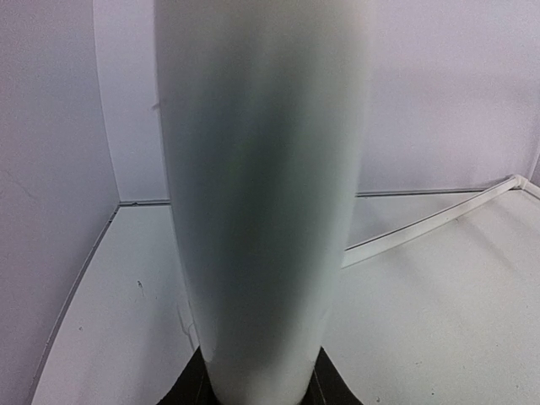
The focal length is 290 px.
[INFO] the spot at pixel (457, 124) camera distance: 21.1 in
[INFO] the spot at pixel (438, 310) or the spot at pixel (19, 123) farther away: The spot at pixel (438, 310)
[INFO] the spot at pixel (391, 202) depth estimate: 20.7 in
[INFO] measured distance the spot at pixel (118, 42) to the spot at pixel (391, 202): 22.9 in
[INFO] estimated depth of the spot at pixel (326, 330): 11.2 in
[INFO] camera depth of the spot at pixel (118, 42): 15.6 in
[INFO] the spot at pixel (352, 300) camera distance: 12.6 in
